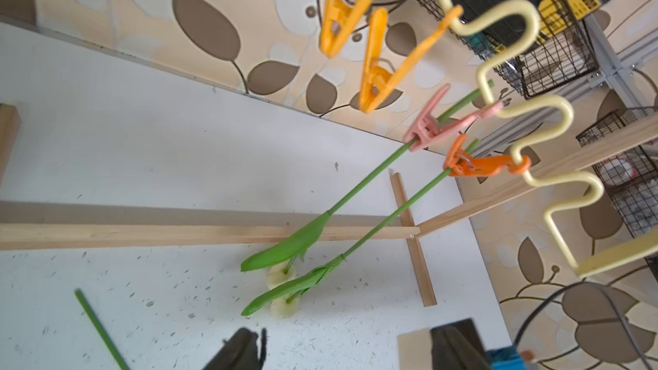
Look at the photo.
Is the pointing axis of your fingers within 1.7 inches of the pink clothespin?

No.

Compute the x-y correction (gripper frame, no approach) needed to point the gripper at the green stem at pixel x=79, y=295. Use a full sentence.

The alignment correction needed for the green stem at pixel x=79, y=295 in the end effector's frame is 10.7 inches to the left and 5.2 inches down.

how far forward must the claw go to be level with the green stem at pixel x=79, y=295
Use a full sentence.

The forward offset of the green stem at pixel x=79, y=295 from the gripper's fingertips along the approach axis is 5.6 inches.

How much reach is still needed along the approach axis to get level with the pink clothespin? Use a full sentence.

The approach-axis offset between the TCP and the pink clothespin is 5.1 inches.

